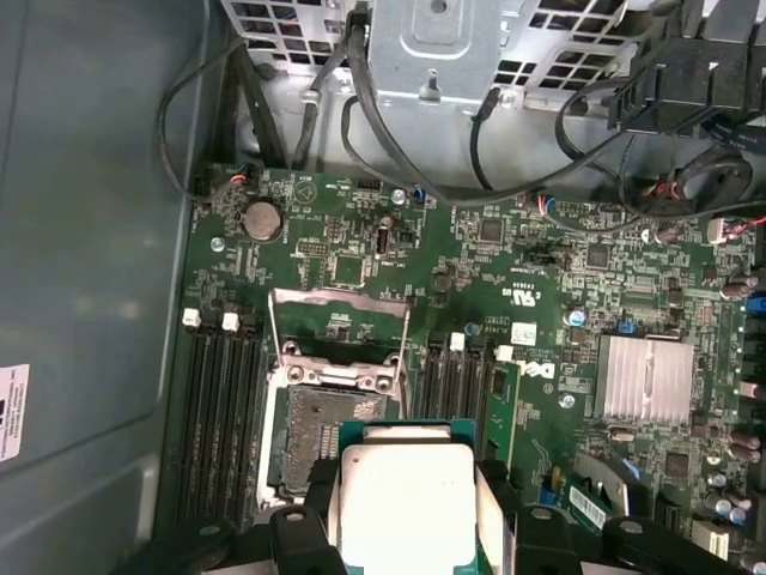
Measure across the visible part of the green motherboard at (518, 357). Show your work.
True size ≈ 30.1 cm
Edges: (176, 347), (739, 365)
Size in pixels = sqrt((739 - 176)^2 + (365 - 347)^2) = 563 px
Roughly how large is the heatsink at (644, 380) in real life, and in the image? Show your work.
True size ≈ 4.6 cm
Edges: (598, 376), (691, 385)
Size in pixels = sqrt((691 - 598)^2 + (385 - 376)^2) = 93 px
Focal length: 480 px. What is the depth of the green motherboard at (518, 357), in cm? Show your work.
Distance from the camera = focal length * true size / size in pixels = 480 * 30.1 / 563 = 25.7 cm
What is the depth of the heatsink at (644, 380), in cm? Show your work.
Distance from the camera = focal length * true size / size in pixels = 480 * 4.6 / 93 = 23.7 cm
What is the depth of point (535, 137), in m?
0.271
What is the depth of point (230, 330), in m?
0.240
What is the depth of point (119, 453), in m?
0.214
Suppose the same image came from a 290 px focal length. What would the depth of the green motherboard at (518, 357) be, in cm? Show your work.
Distance from the camera = focal length * true size / size in pixels = 290 * 30.1 / 563 = 15.5 cm
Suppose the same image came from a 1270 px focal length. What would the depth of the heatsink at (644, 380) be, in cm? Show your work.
Distance from the camera = focal length * true size / size in pixels = 1270 * 4.6 / 93 = 62.8 cm
